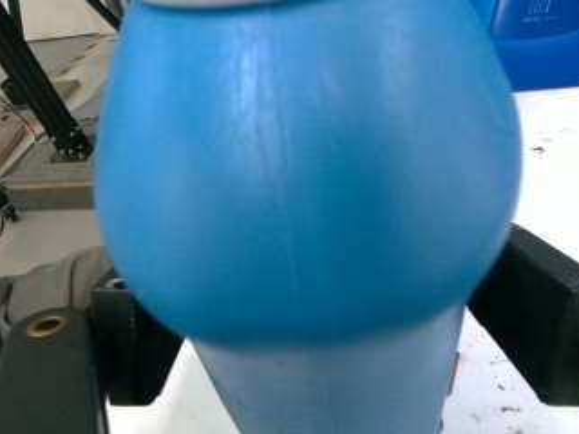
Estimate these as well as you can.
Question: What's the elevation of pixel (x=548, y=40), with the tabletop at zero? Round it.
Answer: Around 4 cm

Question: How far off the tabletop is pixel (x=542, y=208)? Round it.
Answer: Around 0 cm

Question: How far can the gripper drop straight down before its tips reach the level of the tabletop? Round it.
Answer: Around 10 cm

